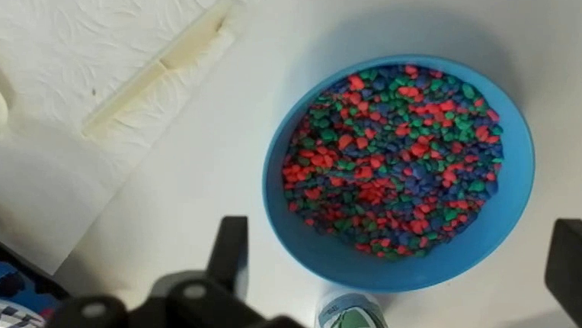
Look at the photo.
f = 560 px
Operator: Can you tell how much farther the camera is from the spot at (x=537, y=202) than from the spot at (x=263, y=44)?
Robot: 2.4 inches
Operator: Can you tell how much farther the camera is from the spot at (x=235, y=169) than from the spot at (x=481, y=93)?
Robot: 2.8 inches
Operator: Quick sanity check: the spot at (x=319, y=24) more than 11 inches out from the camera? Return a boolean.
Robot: true
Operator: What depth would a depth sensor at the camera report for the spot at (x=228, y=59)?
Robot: 15.2 inches
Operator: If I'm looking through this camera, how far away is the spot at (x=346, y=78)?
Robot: 13.9 inches
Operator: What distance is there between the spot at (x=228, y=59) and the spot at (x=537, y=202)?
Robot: 10.4 inches
